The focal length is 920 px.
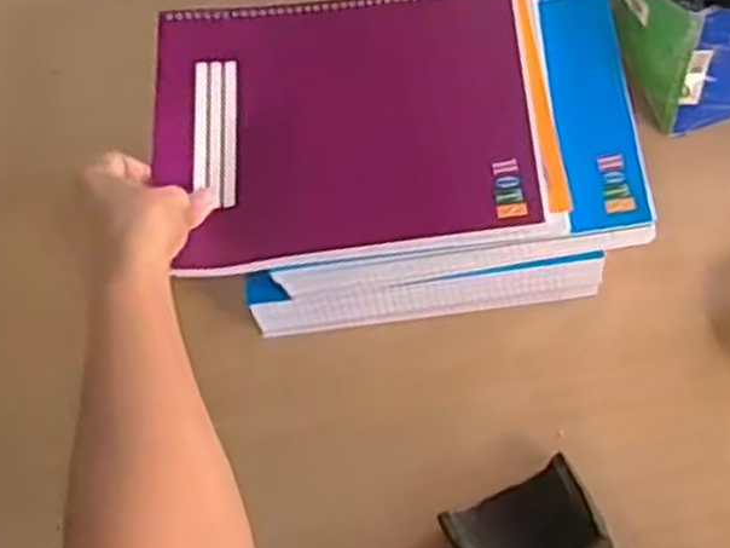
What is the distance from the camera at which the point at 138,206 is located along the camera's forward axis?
53.5 centimetres

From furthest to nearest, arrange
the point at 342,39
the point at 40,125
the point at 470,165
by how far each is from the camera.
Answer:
the point at 40,125 > the point at 342,39 > the point at 470,165

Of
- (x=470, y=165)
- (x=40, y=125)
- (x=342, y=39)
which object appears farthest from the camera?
(x=40, y=125)

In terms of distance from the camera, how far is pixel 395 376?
693mm

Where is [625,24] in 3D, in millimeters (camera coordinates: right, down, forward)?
(210, -203, 710)

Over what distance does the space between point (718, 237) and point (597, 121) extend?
179mm

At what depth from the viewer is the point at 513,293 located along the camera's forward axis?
2.213 ft

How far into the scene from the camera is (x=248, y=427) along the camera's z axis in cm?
67.1

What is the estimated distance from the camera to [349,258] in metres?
0.619

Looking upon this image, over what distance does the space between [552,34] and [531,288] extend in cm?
18.9

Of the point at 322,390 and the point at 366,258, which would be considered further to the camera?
the point at 322,390

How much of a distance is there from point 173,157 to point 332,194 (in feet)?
0.350

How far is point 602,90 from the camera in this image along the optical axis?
61.6 centimetres

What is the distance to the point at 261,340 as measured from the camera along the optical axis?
2.329ft

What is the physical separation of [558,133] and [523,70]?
5.5 cm

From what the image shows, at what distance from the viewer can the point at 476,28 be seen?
645 millimetres

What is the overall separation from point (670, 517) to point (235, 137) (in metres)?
0.395

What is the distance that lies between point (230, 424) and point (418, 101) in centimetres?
25.7

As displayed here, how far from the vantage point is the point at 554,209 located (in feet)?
1.910

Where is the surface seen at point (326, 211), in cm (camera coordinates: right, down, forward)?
(-2.3, -4.2, 62.2)

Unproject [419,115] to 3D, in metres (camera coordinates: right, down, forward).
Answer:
(0.039, -0.110, 0.635)
